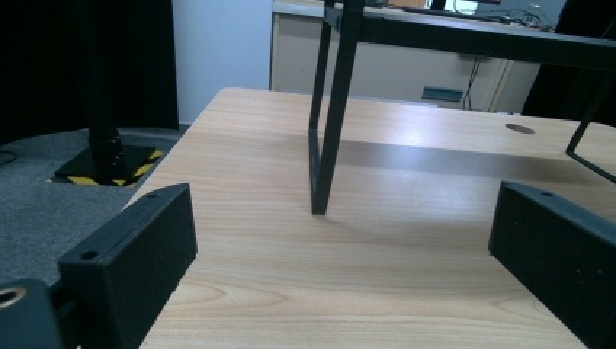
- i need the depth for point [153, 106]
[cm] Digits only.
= 151.1
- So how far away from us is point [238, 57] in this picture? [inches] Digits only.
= 59.0
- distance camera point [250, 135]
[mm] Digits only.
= 416
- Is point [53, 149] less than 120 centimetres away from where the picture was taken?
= No.
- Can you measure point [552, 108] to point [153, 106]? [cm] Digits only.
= 186.5
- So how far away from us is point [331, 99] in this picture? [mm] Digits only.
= 220
